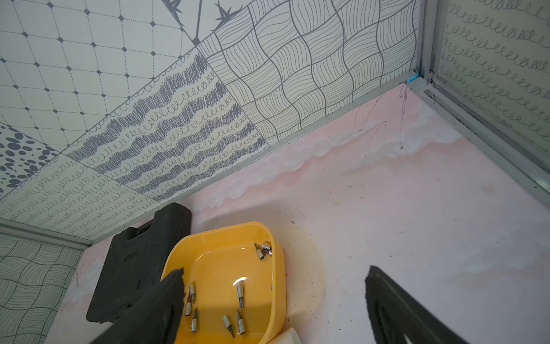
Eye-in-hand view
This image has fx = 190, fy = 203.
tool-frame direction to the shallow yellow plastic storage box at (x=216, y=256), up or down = down
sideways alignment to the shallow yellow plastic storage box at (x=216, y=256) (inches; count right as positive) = -4.7
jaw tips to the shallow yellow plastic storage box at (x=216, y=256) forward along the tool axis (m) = 0.223
